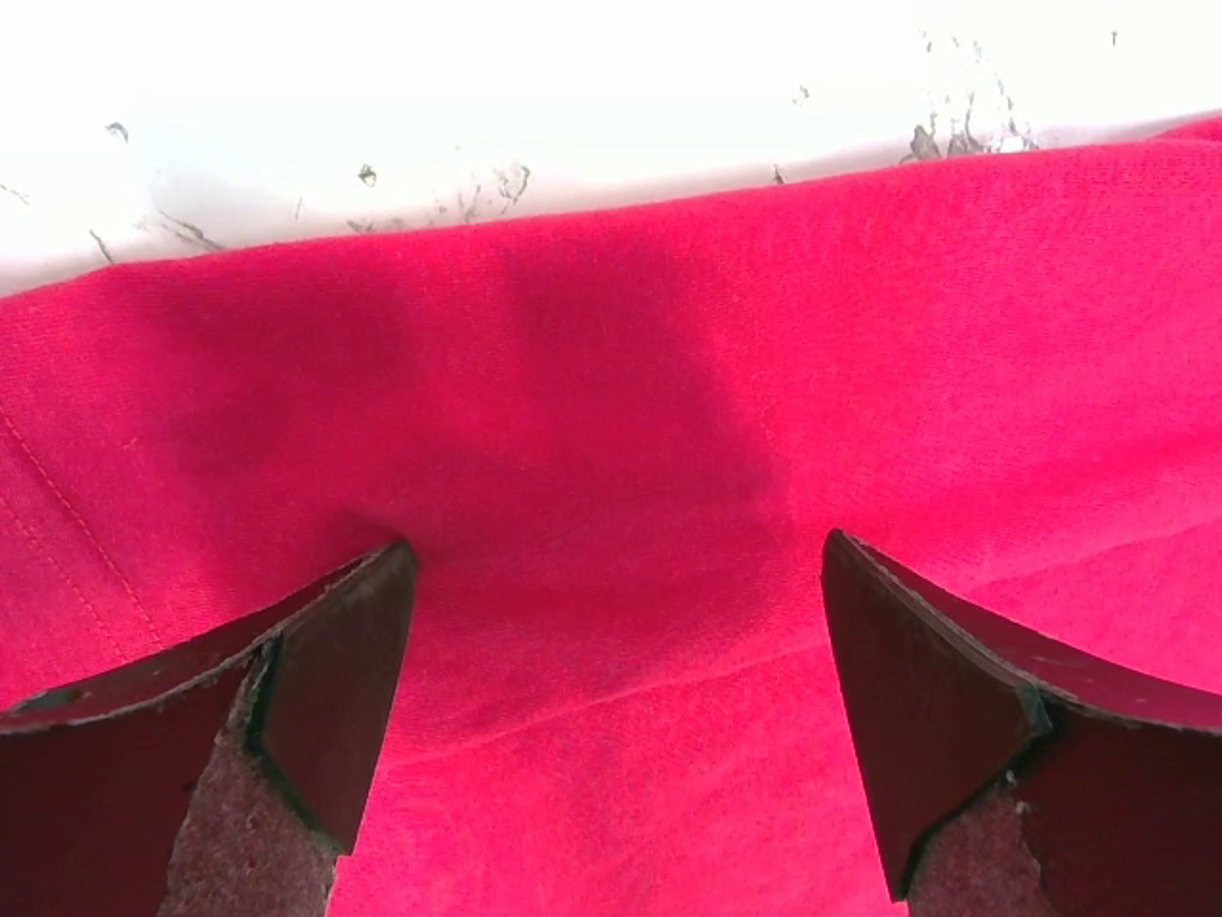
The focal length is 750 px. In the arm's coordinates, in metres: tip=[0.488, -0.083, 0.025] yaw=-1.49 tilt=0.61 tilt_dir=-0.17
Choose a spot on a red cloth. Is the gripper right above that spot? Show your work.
Red cloth: pixel (617, 419)
Going straight down, the gripper lands at: (611, 550)
Offset right in the image ≈ 0.000 m
Offset up in the image ≈ 0.028 m
Image right, in the arm's axes = (cos(yaw), sin(yaw)) = (cos(-1.49), sin(-1.49)) = (0.081, -0.997)
Image up, in the arm's axes = (-sin(yaw), cos(yaw)) = (0.997, 0.081)
Move = offset right * image right + offset up * image up = 0.000 * (0.081, -0.997) + 0.028 * (0.997, 0.081) = (0.028, 0.002) m
Target = tip + move = (0.488, -0.083) + (0.028, 0.002) = (0.516, -0.081) m
Length of the move = sqrt(0.028^2 + 0.002^2) = 0.028 m
Lined up (within 0.02 m)? 0.028 >= 0.02, so no
